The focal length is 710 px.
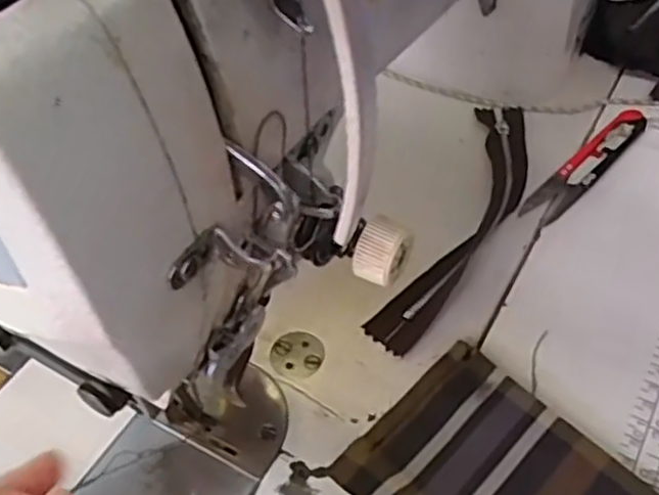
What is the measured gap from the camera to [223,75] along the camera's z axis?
0.160 metres

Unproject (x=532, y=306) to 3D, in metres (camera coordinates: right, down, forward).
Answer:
(0.100, 0.029, 0.346)

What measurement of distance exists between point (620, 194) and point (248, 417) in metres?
0.235

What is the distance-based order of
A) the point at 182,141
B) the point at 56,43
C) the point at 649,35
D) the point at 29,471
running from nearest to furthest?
the point at 56,43, the point at 182,141, the point at 29,471, the point at 649,35

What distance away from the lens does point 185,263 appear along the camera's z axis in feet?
0.563

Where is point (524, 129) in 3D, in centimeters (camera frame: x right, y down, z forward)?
(11.9, -7.2, 42.8)

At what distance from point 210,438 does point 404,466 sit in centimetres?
8.4

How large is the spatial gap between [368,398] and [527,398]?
7.0cm

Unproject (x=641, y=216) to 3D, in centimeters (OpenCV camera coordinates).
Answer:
(17.1, -1.7, 38.4)

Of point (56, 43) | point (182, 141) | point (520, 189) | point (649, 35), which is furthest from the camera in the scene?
point (649, 35)

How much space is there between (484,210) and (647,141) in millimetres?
121

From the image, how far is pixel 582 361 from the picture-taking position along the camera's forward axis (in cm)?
32.5

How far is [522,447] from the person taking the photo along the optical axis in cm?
29.6

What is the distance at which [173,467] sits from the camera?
0.303 meters

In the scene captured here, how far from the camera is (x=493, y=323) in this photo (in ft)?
1.113

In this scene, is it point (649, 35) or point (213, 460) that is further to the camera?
point (649, 35)

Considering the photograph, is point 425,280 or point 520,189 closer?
point 425,280

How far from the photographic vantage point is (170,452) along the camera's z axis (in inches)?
12.04

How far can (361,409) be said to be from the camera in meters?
0.317

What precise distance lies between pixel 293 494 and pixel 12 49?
22.0 cm

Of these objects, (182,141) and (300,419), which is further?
(300,419)

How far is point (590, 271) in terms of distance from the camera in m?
0.361

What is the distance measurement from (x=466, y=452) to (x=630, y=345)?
9.8 centimetres
